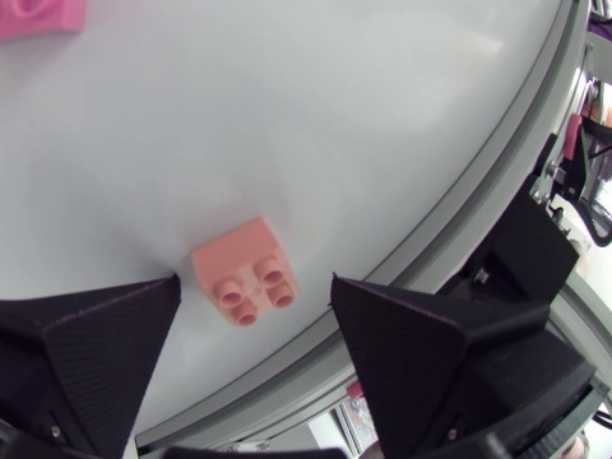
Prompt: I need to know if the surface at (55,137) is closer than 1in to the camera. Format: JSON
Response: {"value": false}

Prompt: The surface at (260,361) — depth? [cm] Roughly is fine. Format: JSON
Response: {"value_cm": 18}

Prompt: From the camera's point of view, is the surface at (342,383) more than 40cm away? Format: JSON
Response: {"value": false}

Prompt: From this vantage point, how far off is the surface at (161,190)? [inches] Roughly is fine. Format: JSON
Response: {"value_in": 3}

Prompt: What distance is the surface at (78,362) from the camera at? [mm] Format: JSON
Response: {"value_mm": 41}

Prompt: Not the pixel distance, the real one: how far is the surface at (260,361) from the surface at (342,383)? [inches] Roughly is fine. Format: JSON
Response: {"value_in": 2}

